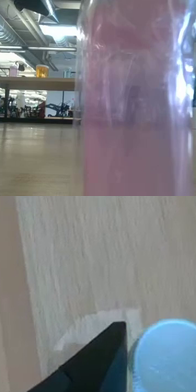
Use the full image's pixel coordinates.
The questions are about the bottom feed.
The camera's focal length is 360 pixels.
Operator: Work out how far the yellowish bottle at [173, 365] is from the camera's viewpoint. Answer in centimetres.
Robot: 10.0
Operator: What distance separates the spot at pixel [75, 260] from the camera (centimetres)?
Robot: 17.1
Operator: Tell me the distance from the camera to the spot at pixel [35, 239]. Answer in centimetres.
Robot: 17.2
Operator: Is the spot at pixel [156, 229] or the spot at pixel [190, 380] the nearer one?
Robot: spot at pixel [190, 380]
